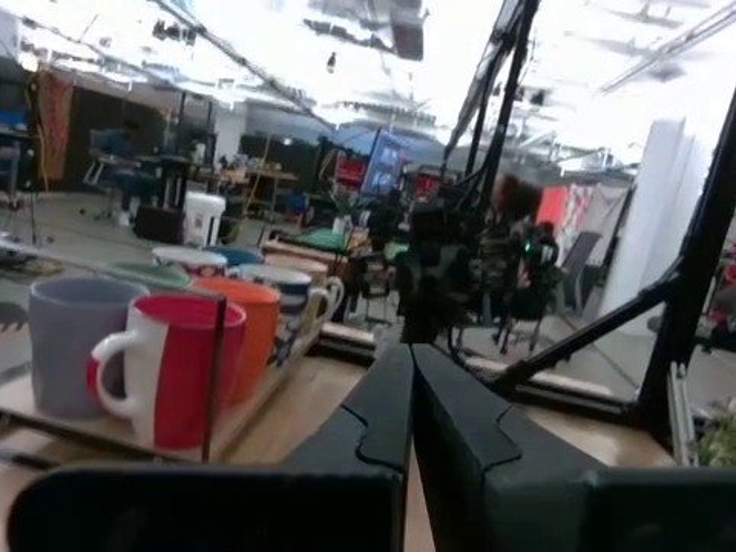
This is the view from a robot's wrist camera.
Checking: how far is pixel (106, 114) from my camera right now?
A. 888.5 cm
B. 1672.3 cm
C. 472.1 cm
C.
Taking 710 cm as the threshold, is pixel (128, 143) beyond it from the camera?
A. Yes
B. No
B.
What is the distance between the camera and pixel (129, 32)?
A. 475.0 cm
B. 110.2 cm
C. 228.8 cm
A.
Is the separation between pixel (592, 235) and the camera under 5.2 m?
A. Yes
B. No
A.
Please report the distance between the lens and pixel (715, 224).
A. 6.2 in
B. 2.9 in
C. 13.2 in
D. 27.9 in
D.
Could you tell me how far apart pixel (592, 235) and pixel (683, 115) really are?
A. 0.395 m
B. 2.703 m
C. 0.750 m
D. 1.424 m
D.
